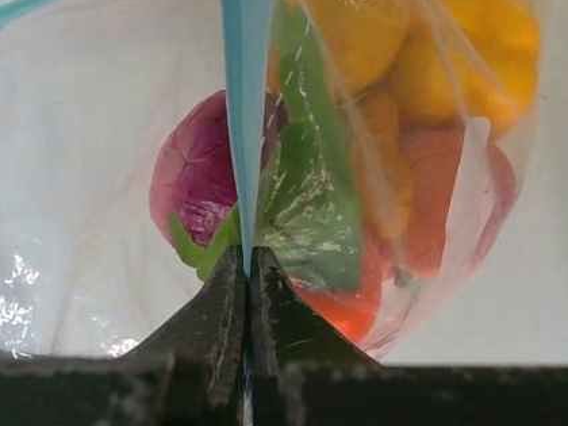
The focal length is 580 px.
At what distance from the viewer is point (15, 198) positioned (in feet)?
1.57

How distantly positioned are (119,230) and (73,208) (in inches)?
1.89

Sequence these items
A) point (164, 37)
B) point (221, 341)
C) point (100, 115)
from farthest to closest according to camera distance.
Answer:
1. point (100, 115)
2. point (164, 37)
3. point (221, 341)

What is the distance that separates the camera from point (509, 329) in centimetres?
32.6

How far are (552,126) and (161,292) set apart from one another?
0.28 meters

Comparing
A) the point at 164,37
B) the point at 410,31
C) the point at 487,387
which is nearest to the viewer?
the point at 487,387

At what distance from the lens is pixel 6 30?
448 mm

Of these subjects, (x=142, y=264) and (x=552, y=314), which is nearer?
(x=552, y=314)

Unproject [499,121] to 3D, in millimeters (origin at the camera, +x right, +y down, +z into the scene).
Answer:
(101, -43, 278)

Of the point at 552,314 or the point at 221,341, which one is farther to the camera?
the point at 552,314

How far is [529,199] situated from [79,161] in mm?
315

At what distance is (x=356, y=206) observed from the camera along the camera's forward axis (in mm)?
178

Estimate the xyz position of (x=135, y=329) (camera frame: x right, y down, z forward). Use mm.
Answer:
(-115, 90, 446)

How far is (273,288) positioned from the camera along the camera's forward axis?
0.367 feet

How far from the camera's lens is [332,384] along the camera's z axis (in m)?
0.04

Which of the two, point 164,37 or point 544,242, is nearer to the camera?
point 544,242

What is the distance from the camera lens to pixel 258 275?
0.12 metres

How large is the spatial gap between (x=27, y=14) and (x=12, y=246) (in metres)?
0.20

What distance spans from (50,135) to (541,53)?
349 millimetres

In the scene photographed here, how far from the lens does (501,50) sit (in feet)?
0.88

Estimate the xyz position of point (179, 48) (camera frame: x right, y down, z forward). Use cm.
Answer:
(-7.0, -11.0, 38.2)

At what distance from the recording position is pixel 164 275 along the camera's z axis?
42.3cm

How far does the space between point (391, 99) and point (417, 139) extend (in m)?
0.02
